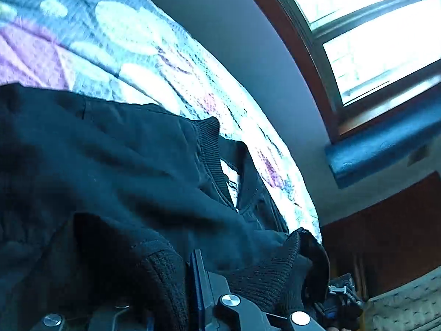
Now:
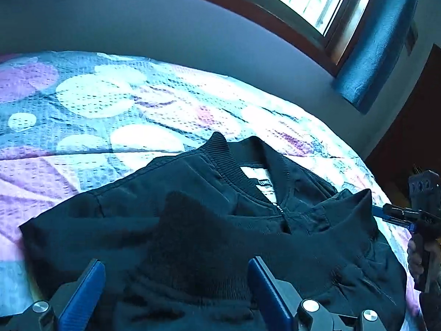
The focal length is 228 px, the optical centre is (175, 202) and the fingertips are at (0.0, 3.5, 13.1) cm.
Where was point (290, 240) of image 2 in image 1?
[236, 243]
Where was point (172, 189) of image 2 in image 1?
[156, 136]
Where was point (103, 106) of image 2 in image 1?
[129, 40]
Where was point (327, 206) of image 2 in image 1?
[278, 237]
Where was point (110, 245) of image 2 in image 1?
[77, 148]
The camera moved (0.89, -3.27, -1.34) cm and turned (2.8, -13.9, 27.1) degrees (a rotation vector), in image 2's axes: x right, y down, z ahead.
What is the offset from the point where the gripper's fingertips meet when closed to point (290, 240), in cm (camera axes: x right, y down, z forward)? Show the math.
Same point in image 1: (236, 243)
Lens distortion: too large to triangulate
Depth ≈ 20.4 cm
Right of the camera ≈ 11.4 cm
Down from the camera ≈ 3.7 cm
Offset = (right, down, depth) − fingertips = (11.4, 3.7, 20.4) − (0.0, 3.5, 13.1) = (11.4, 0.2, 7.3) cm
Is that point where the fingertips would close? no
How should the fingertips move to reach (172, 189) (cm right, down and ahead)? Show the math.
Same point in image 1: (156, 136)
Lens distortion: small
Corrected for the turn = (156, 136) rotated by (-2.8, 13.9, -27.1) degrees = (184, 151)
Shift in y = 151 − 189 = -38 px
Pixels from centre = 151 − 202 = -51 px
Depth = (focal length × move down − pixels from centre × move ahead) ÷ shift = (228 × (-3.27) − (-51) × (-1.34)) ÷ (-38) = (-745.56 − 68.34) ÷ (-38) = -813.9 ÷ (-38) = 21.4 cm
Right of the camera = (x − centre x) × depth ÷ focal length = (172 − 175) × 21.4 ÷ 228 = -0.3 cm
Down from the camera = (y − centre y) × depth ÷ focal length = (189 − 202) × 21.4 ÷ 228 = -1.2 cm
Offset = (right, down, depth) − fingertips = (-0.3, -1.2, 21.4) − (0.0, 3.5, 13.1) = (-0.3, -4.7, 8.3) cm
Is that point where the fingertips would close? no
